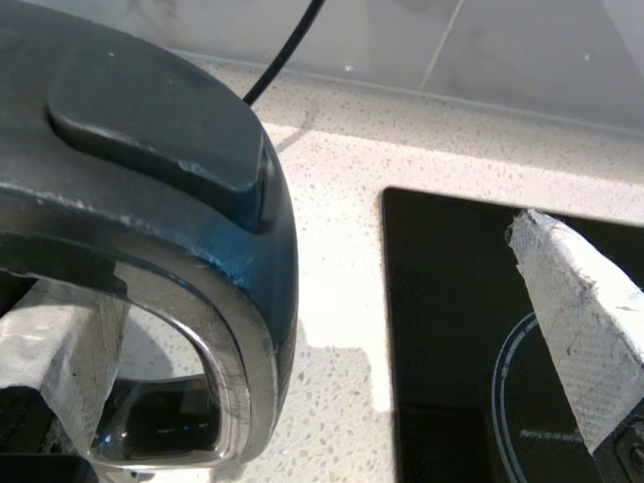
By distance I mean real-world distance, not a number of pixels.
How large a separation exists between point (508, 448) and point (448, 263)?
0.13 metres

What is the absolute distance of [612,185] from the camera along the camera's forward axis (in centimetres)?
44.8

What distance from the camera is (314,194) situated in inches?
14.52

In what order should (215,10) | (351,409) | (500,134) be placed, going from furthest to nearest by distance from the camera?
(500,134) → (215,10) → (351,409)

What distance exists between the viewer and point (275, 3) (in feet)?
1.11

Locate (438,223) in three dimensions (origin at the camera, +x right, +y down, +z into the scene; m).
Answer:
(0.087, -0.014, 0.377)

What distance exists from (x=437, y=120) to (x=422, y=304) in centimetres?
16.5

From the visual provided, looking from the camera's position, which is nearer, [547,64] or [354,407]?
[354,407]

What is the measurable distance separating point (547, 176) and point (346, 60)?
0.672ft

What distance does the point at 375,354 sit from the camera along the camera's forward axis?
307 mm

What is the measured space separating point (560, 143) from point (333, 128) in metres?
0.20

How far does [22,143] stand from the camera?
2.61 inches

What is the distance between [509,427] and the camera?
299 mm

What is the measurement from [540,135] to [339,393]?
0.938 ft

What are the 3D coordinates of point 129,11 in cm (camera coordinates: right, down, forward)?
(-13.8, -16.4, 33.5)

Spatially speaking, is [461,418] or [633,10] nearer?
[461,418]

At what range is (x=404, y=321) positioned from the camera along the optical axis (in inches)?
12.66

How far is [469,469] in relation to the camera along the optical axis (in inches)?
10.98

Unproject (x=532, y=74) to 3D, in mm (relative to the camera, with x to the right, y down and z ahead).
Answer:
(161, -129, 387)

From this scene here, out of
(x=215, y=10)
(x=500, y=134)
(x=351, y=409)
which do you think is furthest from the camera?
(x=500, y=134)

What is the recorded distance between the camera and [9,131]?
0.07 metres

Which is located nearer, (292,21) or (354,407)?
(354,407)
